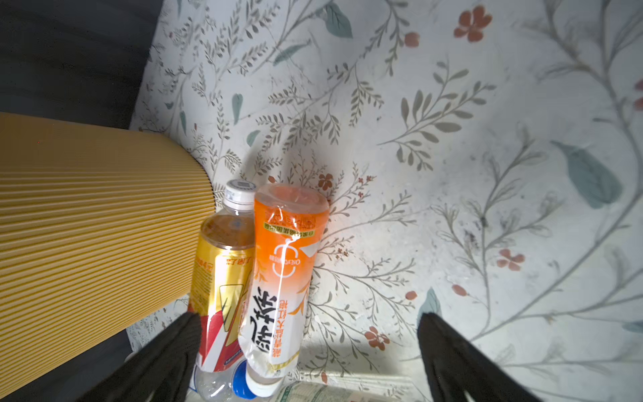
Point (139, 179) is eight centimetres above the table.
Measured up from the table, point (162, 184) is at six centimetres.
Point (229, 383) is four centimetres above the table.
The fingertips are ten centimetres off the table.
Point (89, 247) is twelve centimetres above the table.
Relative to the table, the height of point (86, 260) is thirteen centimetres.
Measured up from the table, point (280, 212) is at five centimetres.
